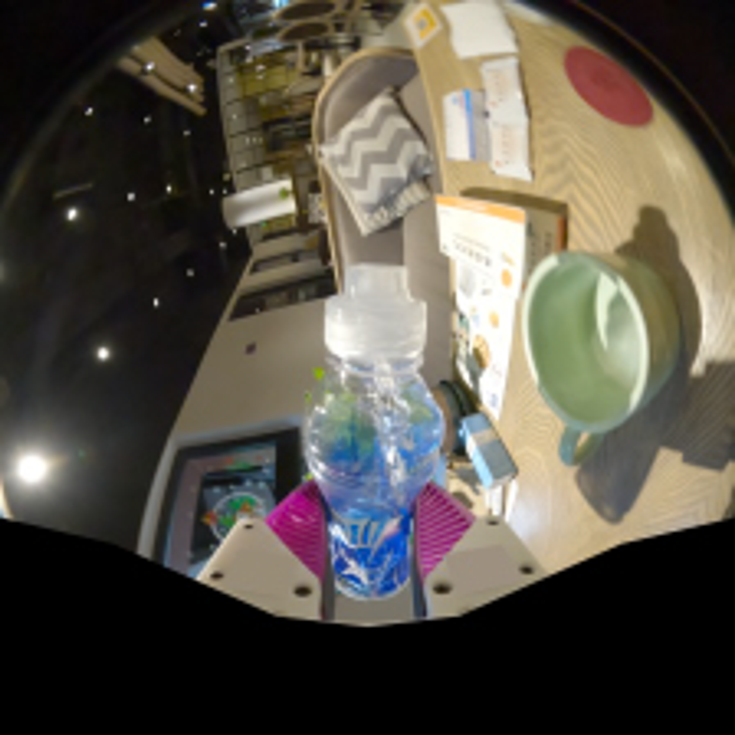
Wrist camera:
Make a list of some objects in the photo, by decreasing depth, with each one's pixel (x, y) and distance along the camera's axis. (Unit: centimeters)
1. chevron patterned pillow: [378, 162], 82.2 cm
2. small blue box: [493, 464], 35.6 cm

